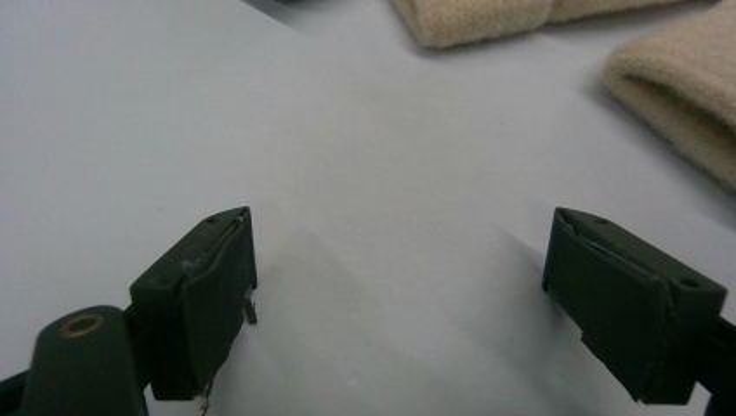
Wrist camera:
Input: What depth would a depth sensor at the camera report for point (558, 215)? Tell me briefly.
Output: Relative to the camera, point (558, 215) sits at a depth of 86 millimetres.
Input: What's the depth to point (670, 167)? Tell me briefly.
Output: Point (670, 167) appears at a camera distance of 124 millimetres.
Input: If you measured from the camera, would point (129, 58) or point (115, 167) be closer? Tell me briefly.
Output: The nearer to the camera, of point (129, 58) and point (115, 167), is point (115, 167).
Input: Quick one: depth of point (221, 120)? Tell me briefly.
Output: The z-distance from the camera to point (221, 120) is 133 millimetres.
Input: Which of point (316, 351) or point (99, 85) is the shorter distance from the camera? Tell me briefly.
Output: Checking point (316, 351) against point (99, 85), the one with less depth is point (316, 351).
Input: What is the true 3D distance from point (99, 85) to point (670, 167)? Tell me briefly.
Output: The distance from point (99, 85) to point (670, 167) is 206 millimetres.
